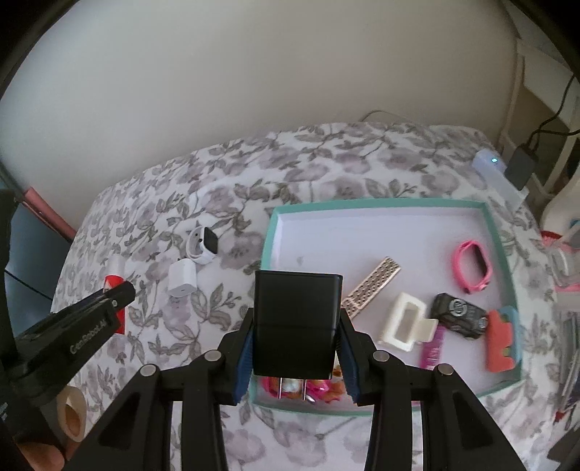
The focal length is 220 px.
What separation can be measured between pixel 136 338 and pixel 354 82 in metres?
0.618

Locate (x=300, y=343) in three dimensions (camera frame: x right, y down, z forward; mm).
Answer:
(3, 39, 94)

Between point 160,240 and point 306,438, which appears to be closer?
point 306,438

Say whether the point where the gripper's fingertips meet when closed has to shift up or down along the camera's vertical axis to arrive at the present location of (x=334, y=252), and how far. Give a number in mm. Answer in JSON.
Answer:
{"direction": "up", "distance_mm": 40}

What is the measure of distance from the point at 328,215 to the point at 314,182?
0.234 ft

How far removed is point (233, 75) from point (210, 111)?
0.358 feet

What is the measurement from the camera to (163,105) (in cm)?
39.4

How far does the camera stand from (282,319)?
0.097 metres

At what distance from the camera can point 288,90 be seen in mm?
377

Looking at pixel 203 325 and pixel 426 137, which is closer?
pixel 203 325

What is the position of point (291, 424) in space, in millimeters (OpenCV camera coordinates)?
(-2, 178, 187)

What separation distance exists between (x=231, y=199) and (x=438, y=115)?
19.09 inches

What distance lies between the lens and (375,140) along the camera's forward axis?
1.144 ft

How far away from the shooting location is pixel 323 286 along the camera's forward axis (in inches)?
3.91

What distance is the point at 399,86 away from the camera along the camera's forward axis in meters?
0.325

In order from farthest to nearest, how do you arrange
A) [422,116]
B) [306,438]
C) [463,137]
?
[422,116], [463,137], [306,438]

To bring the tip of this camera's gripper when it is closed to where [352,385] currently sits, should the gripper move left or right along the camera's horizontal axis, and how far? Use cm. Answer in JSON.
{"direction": "right", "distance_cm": 2.0}

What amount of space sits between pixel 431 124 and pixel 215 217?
50.5cm

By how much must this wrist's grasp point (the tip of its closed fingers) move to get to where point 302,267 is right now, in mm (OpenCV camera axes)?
(10, -22, 139)

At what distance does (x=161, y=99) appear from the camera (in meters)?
0.377

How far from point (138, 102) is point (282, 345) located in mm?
657

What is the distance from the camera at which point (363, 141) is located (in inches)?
13.83

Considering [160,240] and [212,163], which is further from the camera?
[212,163]

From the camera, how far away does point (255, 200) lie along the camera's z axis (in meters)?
0.345

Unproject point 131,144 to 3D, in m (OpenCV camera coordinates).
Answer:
(-0.499, -0.339, 0.487)

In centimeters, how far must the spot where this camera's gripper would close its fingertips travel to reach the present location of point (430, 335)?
13.5

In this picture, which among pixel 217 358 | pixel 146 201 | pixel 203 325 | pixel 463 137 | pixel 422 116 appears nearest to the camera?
pixel 217 358
